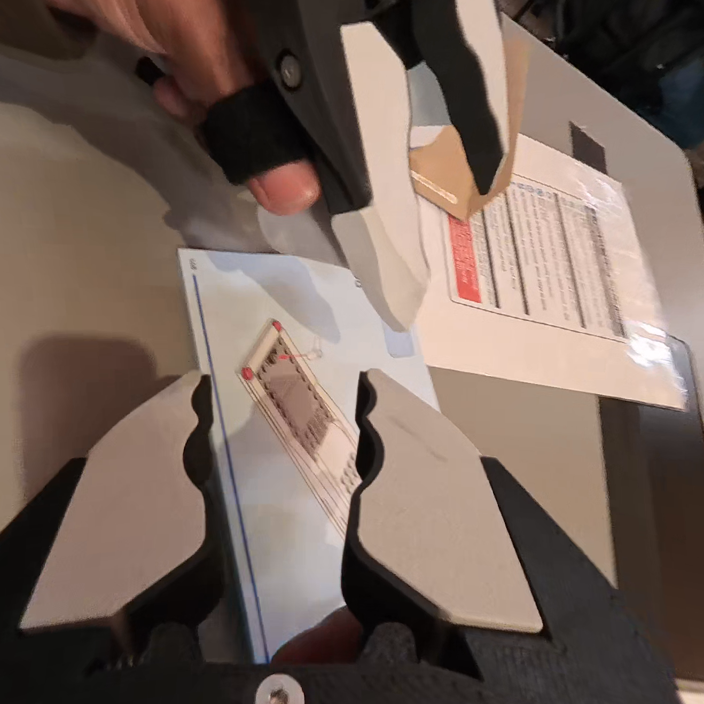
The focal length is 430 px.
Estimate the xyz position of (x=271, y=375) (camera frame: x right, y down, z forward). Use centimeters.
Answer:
(-3.9, 1.2, 19.7)

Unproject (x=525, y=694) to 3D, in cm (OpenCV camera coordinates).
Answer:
(2.1, 4.3, 5.3)

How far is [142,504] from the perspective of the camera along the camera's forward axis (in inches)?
2.86

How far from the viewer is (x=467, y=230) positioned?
0.320 metres

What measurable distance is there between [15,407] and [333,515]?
0.135 meters

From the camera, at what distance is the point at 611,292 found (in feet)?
1.268

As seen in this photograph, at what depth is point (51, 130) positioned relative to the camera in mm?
188

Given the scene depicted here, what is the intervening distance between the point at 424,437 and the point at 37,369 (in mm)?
145

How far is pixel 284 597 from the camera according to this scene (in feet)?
0.529

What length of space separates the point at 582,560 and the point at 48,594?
0.085 meters

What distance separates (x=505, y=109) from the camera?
195mm

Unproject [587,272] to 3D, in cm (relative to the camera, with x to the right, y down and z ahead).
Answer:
(17.7, -5.6, 37.8)

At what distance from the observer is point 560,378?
314 millimetres

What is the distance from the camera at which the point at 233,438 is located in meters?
0.176

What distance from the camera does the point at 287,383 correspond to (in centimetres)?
19.9

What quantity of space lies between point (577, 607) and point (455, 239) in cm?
27.0
